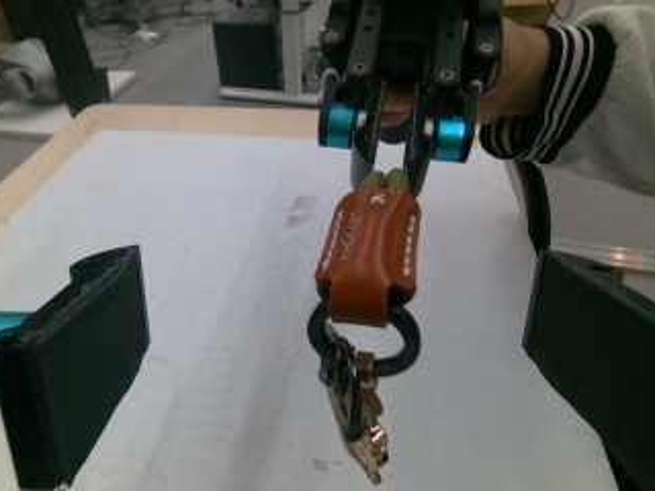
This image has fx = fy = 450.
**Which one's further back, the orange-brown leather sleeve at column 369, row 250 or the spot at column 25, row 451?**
the orange-brown leather sleeve at column 369, row 250

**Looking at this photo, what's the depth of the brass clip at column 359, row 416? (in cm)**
roughly 10.8 centimetres

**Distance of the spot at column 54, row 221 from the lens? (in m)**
roughly 0.419 metres

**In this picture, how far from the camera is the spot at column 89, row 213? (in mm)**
roughly 429 millimetres

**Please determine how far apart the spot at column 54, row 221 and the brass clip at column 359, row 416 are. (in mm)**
roughly 422 millimetres

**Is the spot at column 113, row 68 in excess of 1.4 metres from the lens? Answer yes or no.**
yes

